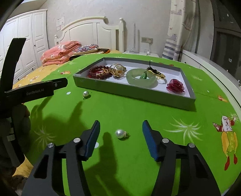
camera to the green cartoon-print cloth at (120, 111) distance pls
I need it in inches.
approximately 6.5 inches
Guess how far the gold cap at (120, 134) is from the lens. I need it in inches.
approximately 4.7 inches
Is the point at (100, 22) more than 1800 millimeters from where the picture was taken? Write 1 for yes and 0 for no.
0
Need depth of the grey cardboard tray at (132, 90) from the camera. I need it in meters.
approximately 0.178 meters
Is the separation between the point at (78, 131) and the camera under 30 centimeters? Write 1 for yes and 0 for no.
1
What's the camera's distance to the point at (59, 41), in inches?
approximately 54.9 inches
